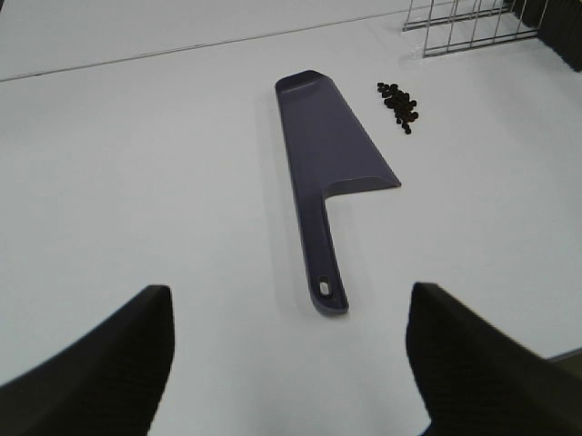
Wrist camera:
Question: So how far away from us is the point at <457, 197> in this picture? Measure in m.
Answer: 0.476 metres

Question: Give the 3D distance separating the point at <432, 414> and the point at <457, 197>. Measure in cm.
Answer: 40.1 centimetres

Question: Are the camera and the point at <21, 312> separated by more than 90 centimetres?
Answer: no

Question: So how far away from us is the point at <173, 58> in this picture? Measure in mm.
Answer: 677 millimetres

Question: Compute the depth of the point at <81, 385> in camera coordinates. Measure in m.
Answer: 0.073 metres

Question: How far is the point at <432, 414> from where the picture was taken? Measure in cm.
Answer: 10.5 centimetres

